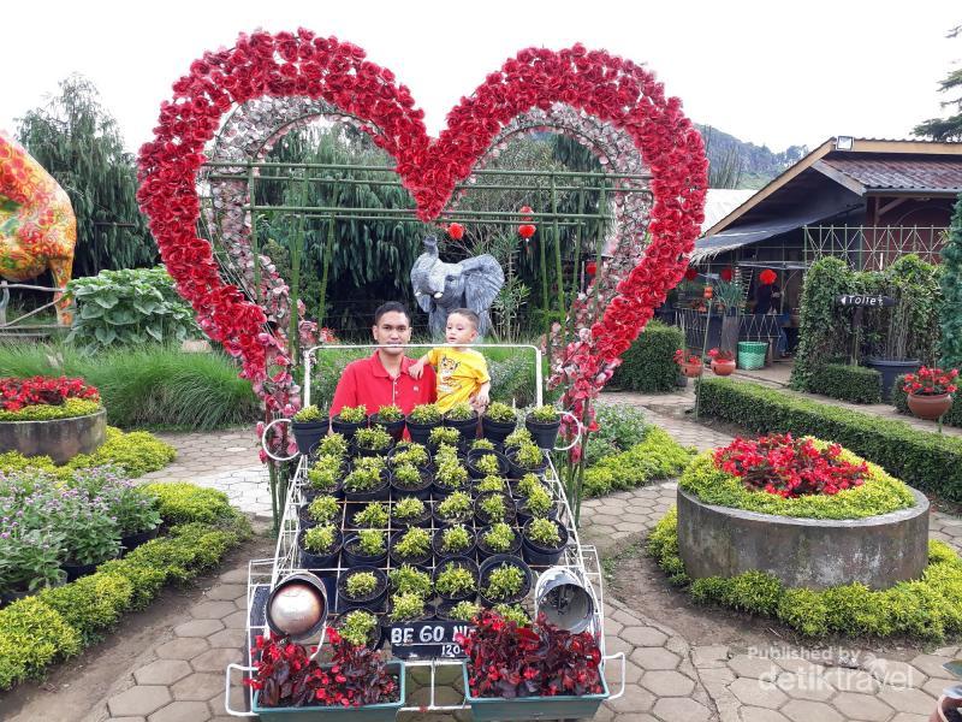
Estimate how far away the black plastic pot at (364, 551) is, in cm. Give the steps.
Edge pixels: (341, 550), (388, 550)
Real size ≈ 18.8 cm
Size in the image = 388 - 341 = 47 px
Focal length ≈ 710 px
Depth = focal length × real size / size in the image = 710 × 18.8 / 47 = 284.0 cm
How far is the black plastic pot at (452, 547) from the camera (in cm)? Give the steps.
Edge pixels: (433, 544), (475, 544)
Real size ≈ 17.3 cm
Size in the image = 475 - 433 = 42 px
Depth = focal length × real size / size in the image = 710 × 17.3 / 42 = 292.5 cm
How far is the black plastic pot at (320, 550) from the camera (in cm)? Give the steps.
Edge pixels: (321, 525), (321, 569)
Real size ≈ 17.6 cm
Size in the image = 569 - 525 = 44 px
Depth = focal length × real size / size in the image = 710 × 17.6 / 44 = 284.0 cm
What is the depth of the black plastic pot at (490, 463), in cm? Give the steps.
Edge pixels: (466, 463), (509, 463)
Real size ≈ 20.7 cm
Size in the image = 509 - 466 = 43 px
Depth = focal length × real size / size in the image = 710 × 20.7 / 43 = 341.8 cm
